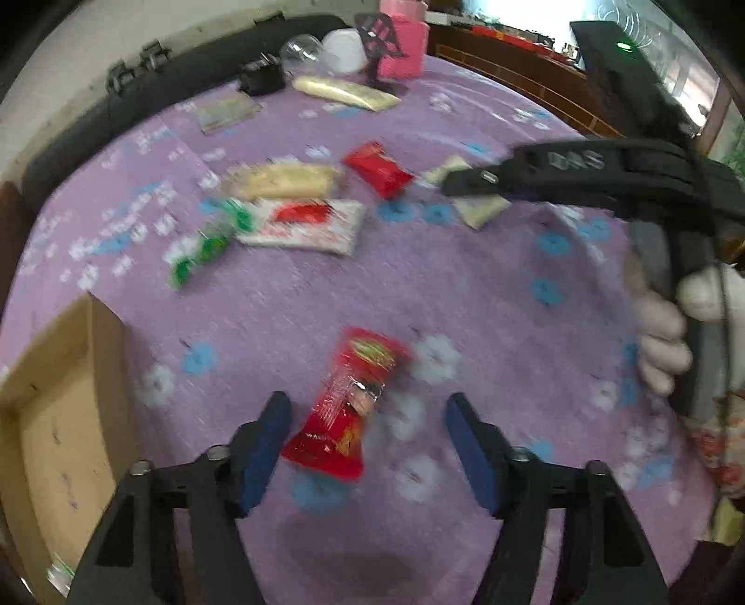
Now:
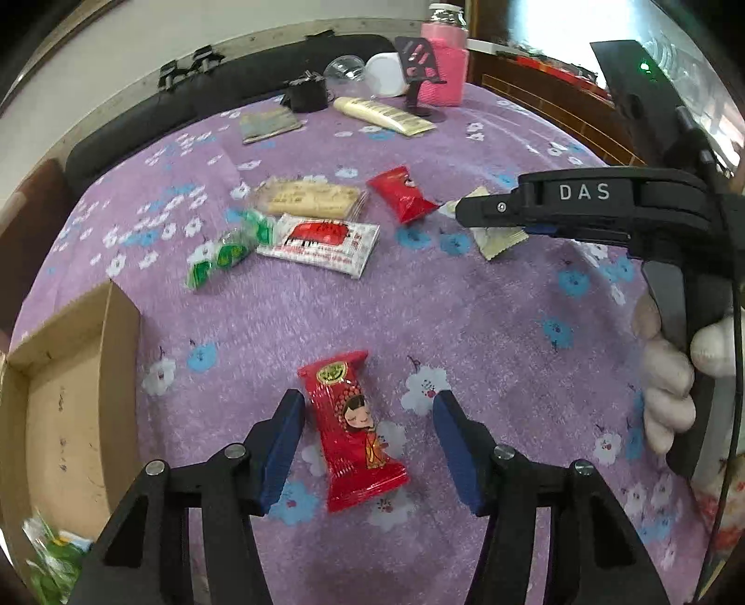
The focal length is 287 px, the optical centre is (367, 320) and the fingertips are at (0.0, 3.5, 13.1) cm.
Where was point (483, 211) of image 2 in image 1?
[469, 183]
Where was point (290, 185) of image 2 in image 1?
[262, 169]
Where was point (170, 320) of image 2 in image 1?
[157, 326]
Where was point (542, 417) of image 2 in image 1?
[544, 373]
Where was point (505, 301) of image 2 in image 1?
[494, 266]
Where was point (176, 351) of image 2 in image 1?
[169, 357]
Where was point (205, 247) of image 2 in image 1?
[182, 244]
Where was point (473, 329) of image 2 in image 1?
[470, 296]
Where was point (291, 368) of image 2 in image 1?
[297, 358]
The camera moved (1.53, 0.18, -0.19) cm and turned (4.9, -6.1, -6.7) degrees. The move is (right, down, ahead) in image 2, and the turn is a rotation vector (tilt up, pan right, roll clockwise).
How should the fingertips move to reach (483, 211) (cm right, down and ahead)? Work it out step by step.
Match in image 1: (469, 183)
Lens distortion: too large to triangulate
Estimated depth ≈ 14.1 cm
Right of the camera ≈ 6.4 cm
Down from the camera ≈ -6.0 cm
From the fingertips = (right, down, depth) - fingertips = (6.4, -6.0, 14.1) - (0.0, 3.5, 13.1) = (6.4, -9.5, 1.0) cm
If I closed now, would that point be between the fingertips? no
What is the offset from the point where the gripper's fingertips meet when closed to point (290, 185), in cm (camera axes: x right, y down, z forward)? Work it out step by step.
Match in image 1: (262, 169)
Lens distortion: too large to triangulate
Estimated depth ≈ 20.3 cm
Right of the camera ≈ -6.1 cm
Down from the camera ≈ -10.7 cm
From the fingertips = (right, down, depth) - fingertips = (-6.1, -10.7, 20.3) - (0.0, 3.5, 13.1) = (-6.1, -14.2, 7.2) cm
If I closed now, would that point be between the fingertips? no
